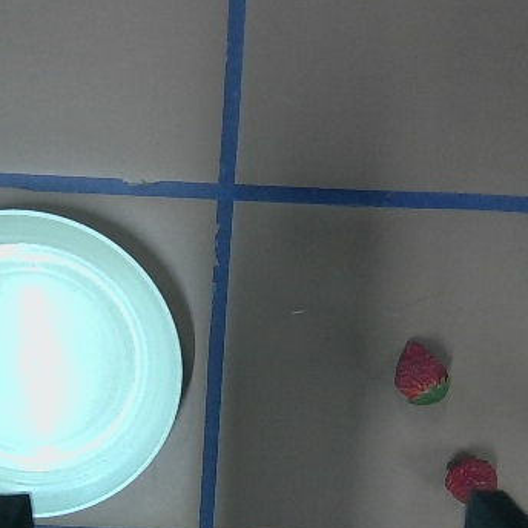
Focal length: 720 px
1. More than 9 cm wide: is that true of the strawberry near x=421, y=375?
(1) No
(2) Yes
1
2. Please tell me the depth of the strawberry near x=421, y=375 as seen from the camera.
(1) 44 cm
(2) 21 cm
1
3. How far is the strawberry near x=421, y=375 from the plate near x=22, y=347?
(1) 25 cm
(2) 54 cm
1
4. What's the z-distance of the plate near x=22, y=347 from the camera?
(1) 91 cm
(2) 46 cm
2
